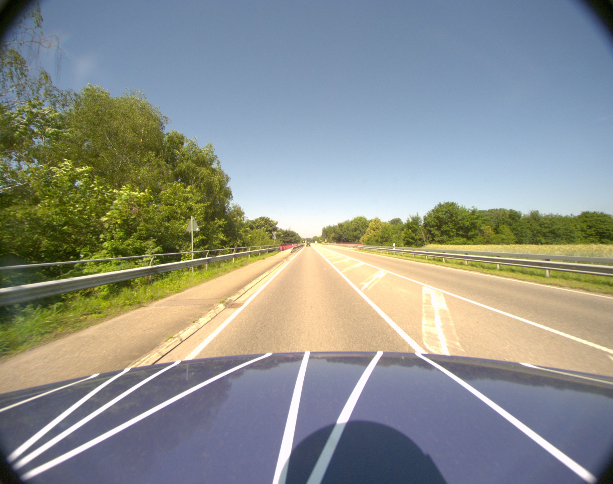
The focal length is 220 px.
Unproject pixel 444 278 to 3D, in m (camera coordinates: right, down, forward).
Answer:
(5.69, 1.43, 9.00)

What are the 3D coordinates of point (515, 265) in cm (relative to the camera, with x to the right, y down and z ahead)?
(843, 88, 874)

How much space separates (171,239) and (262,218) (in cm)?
2951

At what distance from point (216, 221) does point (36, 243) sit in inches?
563

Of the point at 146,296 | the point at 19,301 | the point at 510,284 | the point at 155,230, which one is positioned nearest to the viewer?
the point at 19,301

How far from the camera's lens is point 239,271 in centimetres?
1246

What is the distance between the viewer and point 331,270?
12.3 meters

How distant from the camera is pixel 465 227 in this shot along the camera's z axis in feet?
155

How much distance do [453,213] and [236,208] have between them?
40.6 m

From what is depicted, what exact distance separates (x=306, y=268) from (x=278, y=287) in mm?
5429

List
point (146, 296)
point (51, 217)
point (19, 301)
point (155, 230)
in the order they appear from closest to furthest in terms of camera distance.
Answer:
point (19, 301) → point (146, 296) → point (51, 217) → point (155, 230)

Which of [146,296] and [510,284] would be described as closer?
[146,296]

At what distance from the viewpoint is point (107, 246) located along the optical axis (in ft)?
27.7

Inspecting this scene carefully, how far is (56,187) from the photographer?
22.0 feet

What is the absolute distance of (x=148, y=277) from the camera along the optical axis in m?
7.06

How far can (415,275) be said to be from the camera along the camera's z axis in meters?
9.84

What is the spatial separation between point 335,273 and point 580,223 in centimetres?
8730

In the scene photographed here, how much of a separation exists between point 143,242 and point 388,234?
123ft

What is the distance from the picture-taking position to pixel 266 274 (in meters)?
11.0

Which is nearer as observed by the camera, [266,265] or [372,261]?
[266,265]

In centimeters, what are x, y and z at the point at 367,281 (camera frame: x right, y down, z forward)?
(242, 151, 877)

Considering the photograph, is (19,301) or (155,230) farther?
(155,230)

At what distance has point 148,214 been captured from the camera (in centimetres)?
1085
